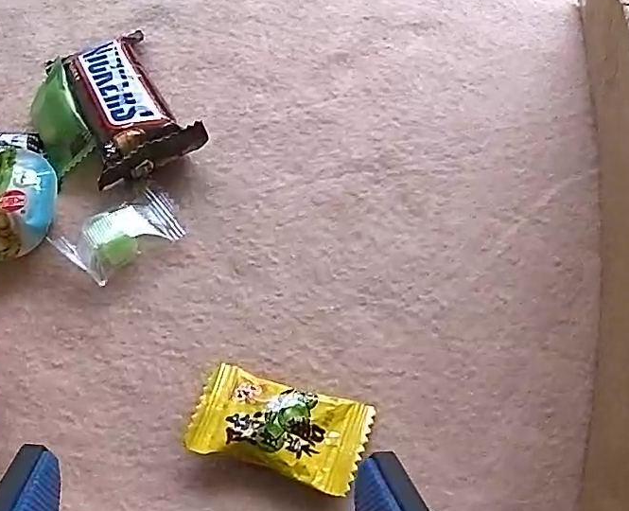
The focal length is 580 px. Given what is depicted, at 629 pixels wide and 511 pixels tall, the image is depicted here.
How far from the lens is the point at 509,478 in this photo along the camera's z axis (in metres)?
0.154

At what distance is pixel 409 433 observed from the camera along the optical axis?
16.0 cm

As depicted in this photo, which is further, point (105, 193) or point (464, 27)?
point (464, 27)

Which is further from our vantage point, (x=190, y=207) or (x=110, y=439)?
(x=190, y=207)

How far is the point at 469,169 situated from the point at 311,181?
0.055 meters

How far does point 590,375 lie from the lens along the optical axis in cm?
16.6

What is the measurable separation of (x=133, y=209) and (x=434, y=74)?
0.122m

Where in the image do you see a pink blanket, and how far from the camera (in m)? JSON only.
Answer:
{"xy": [291, 137], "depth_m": 0.201}

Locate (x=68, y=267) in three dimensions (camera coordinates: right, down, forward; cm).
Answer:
(-8.2, 0.3, 18.3)

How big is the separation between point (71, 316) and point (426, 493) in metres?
0.123

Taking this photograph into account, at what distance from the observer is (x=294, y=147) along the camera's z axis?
0.199 m

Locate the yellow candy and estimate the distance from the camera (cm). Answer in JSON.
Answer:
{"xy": [280, 429], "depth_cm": 15.2}

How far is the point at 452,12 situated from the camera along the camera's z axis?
0.227m

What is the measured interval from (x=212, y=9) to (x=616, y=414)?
0.686 feet

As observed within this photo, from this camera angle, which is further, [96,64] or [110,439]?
[96,64]

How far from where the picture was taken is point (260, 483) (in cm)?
15.5

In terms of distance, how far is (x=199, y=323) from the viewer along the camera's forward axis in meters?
0.174

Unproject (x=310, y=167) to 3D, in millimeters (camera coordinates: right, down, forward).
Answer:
(-1, -29, 196)

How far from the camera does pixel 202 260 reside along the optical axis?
0.183 metres

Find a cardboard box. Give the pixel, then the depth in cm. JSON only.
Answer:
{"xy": [624, 204], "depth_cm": 15.4}
